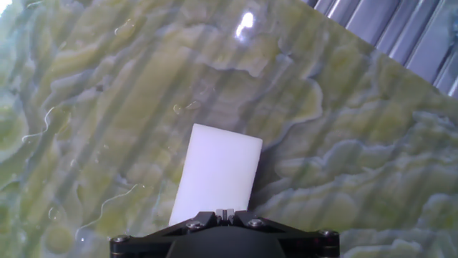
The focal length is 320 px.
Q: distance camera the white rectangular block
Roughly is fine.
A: Roughly 294 millimetres.
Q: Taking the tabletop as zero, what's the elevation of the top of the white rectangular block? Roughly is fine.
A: It reaches 29 millimetres.
